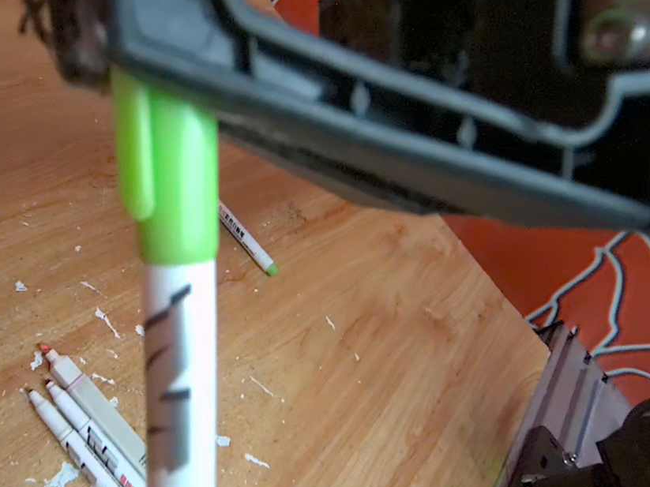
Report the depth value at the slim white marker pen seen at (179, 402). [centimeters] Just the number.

7.0

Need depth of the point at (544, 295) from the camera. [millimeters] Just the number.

777

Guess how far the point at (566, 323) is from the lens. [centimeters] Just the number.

77.6

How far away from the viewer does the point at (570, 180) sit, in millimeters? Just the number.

84

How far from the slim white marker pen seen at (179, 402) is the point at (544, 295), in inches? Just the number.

30.0

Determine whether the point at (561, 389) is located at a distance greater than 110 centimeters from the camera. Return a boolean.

False

